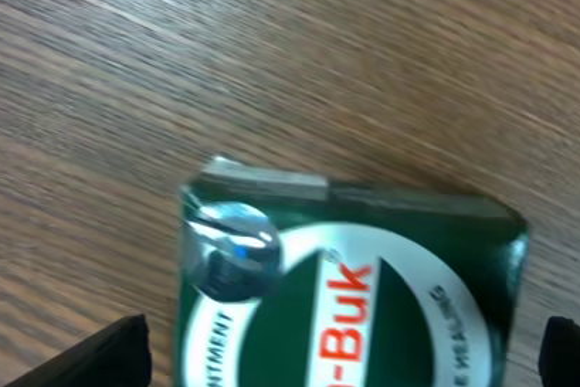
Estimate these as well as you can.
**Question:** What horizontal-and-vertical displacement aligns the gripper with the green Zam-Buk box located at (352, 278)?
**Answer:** 0.2 cm to the right, 2.2 cm up.

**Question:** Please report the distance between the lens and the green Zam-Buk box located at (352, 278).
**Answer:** About 7.9 cm.

